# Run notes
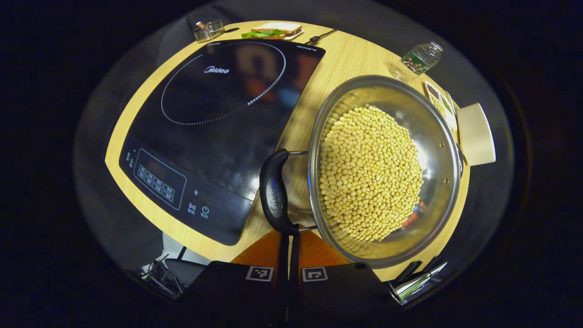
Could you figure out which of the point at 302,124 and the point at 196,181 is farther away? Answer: The point at 302,124.
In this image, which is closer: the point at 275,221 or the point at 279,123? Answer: The point at 275,221.
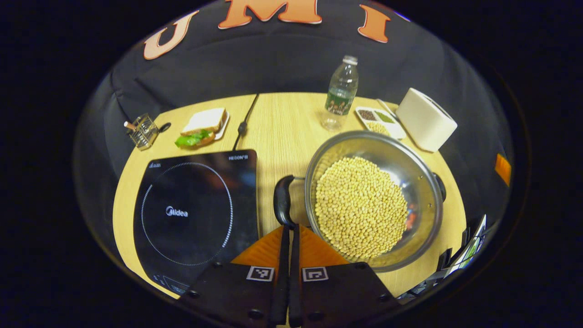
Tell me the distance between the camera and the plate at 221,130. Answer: 32.4 centimeters.
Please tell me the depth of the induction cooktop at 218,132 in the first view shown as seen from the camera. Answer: 13.9 centimeters.
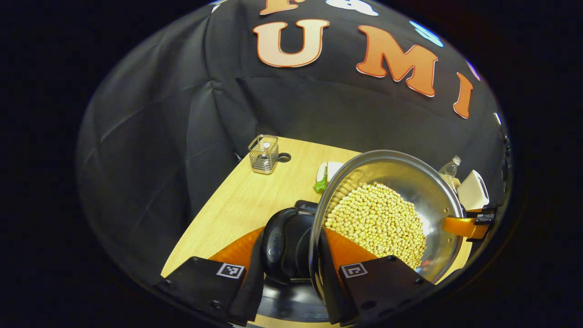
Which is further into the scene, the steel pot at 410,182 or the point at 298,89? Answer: The point at 298,89.
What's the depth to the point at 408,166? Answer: 18.2 centimeters.
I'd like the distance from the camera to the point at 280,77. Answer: 65.3 centimeters.
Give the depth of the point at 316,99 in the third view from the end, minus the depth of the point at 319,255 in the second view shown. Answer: 7.6 centimeters.
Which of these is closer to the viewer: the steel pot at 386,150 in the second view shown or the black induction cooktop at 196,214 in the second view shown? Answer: The black induction cooktop.
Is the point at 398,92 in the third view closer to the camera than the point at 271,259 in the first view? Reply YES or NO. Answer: NO.
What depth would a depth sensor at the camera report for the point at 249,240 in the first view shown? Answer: 16.6 centimeters.
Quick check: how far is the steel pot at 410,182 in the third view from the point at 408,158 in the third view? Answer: 5.2 centimeters.
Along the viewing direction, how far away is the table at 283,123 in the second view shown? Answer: 36.0 centimeters.
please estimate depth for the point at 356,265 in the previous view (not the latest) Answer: 6.3 centimeters.
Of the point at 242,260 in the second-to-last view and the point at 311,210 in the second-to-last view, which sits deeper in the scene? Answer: The point at 311,210 in the second-to-last view.
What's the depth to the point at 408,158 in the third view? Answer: 17.8 centimeters.
